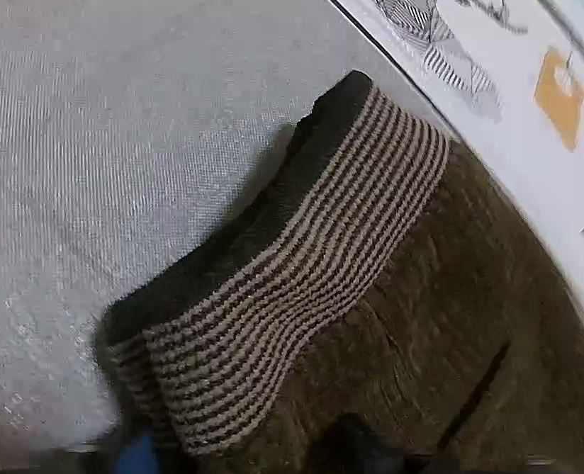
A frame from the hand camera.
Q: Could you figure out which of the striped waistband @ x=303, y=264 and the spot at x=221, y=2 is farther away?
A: the spot at x=221, y=2
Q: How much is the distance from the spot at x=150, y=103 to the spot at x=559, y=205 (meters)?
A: 0.30m
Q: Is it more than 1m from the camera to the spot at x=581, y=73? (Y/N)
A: N
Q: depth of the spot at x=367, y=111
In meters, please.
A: 0.16m
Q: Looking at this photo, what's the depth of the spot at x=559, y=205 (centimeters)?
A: 35cm
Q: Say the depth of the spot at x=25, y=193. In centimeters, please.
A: 16cm
